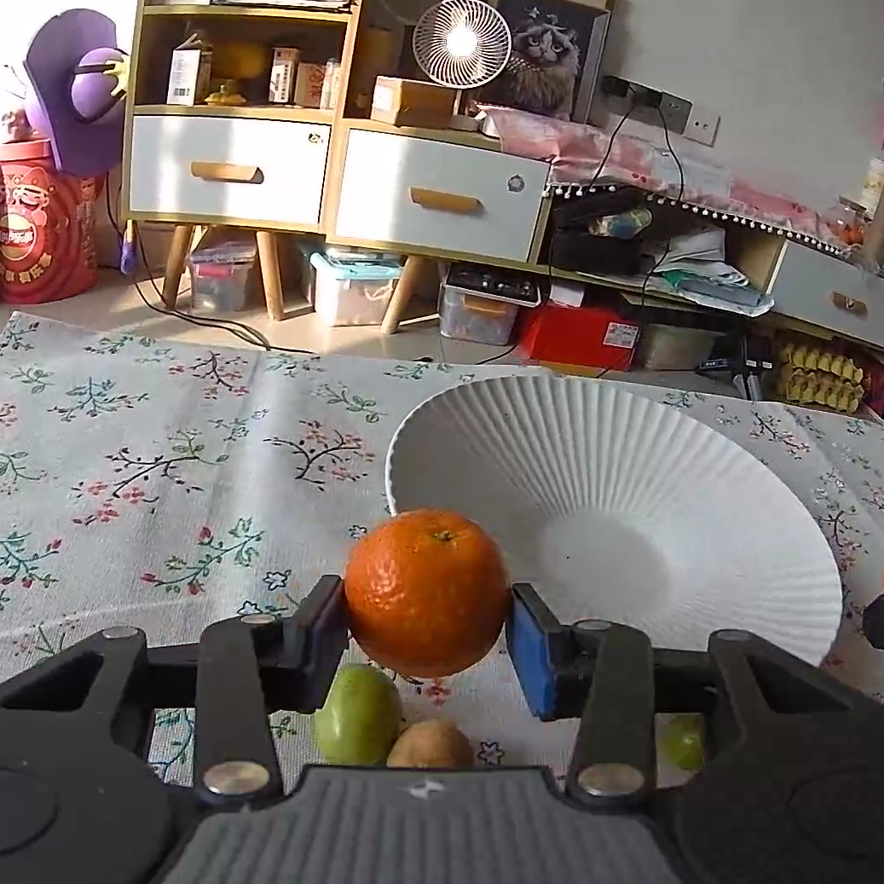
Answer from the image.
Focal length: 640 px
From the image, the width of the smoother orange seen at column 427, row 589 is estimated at 3.6 cm.
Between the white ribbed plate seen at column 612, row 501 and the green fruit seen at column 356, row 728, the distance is 18.3 cm.
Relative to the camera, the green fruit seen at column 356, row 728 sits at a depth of 17.6 cm.
